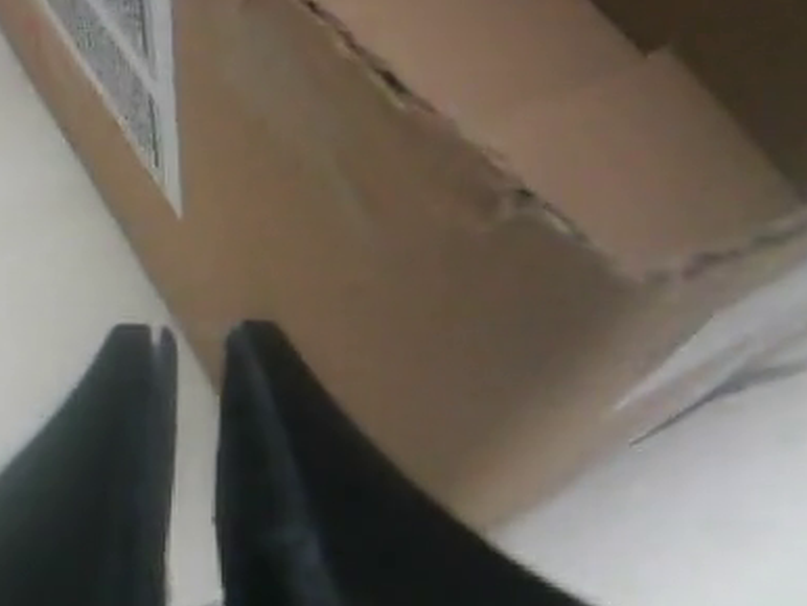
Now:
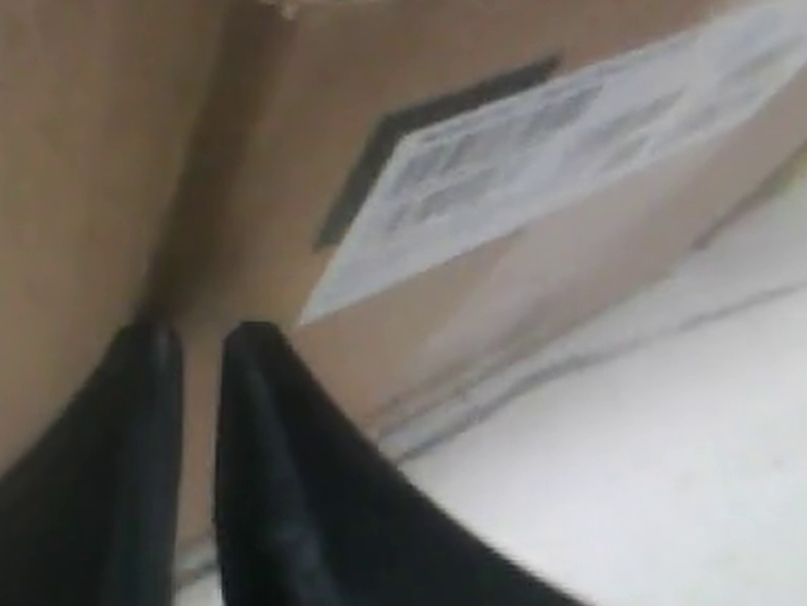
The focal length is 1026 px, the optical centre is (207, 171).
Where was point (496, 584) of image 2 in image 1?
on the gripper
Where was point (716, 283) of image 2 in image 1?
out of view
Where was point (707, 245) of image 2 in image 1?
out of view
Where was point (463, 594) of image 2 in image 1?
on the gripper
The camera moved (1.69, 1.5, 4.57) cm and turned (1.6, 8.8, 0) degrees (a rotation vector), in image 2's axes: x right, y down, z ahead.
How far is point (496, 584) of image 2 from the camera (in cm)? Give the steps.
In image 1: it moves with the camera, so can't triangulate
Depth by eye ≈ 6.6 cm
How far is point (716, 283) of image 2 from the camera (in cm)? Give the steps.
In image 1: out of view, so can't triangulate
Depth by eye ≈ 32.6 cm
